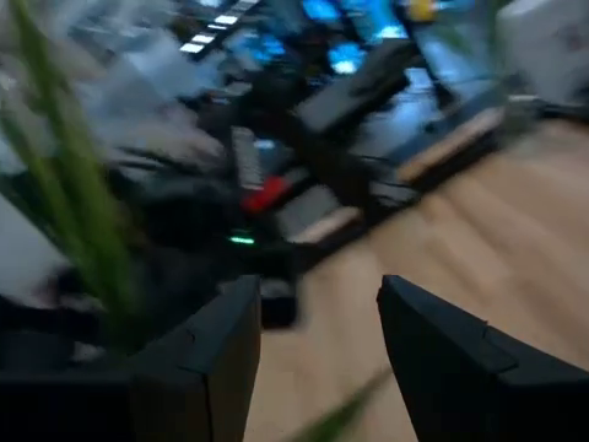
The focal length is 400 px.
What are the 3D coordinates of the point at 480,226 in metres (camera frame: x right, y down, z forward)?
(0.288, 0.009, 0.623)

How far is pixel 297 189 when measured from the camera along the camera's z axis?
1.223 meters

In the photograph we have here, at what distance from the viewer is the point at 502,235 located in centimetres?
57.9

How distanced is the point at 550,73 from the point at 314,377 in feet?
8.311

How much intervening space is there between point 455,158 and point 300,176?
514mm

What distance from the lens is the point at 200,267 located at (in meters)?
0.277

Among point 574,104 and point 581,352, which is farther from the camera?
point 574,104

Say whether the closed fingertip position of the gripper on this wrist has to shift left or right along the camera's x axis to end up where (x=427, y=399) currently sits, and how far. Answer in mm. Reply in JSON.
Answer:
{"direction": "right", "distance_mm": 18}

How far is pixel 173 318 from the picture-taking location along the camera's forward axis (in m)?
0.247

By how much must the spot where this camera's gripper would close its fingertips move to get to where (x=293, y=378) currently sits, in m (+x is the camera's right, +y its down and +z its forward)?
(-0.010, 0.219, 0.490)

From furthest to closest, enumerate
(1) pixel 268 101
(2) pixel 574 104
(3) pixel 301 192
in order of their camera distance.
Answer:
(3) pixel 301 192, (2) pixel 574 104, (1) pixel 268 101

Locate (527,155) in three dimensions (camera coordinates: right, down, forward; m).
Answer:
(0.400, -0.113, 0.691)

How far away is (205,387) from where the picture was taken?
5.6cm

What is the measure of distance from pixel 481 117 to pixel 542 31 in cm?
184.3

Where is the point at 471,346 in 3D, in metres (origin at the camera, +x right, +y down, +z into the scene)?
(0.030, 0.021, 0.067)

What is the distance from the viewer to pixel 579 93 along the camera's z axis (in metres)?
2.365

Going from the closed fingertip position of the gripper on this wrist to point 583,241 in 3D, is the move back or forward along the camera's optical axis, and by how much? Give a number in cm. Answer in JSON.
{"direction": "forward", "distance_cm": 37.7}

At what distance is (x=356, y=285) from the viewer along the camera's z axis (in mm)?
694

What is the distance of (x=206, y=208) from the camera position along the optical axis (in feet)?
0.973

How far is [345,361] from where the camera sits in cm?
56.5

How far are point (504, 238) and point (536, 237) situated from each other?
4.2 centimetres

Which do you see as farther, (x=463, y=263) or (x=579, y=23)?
(x=579, y=23)

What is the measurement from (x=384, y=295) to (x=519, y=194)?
2.028ft

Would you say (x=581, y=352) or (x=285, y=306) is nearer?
(x=285, y=306)

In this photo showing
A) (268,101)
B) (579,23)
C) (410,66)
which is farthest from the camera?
(579,23)

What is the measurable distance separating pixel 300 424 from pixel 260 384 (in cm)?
12.8

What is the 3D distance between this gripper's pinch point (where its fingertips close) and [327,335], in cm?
55.0
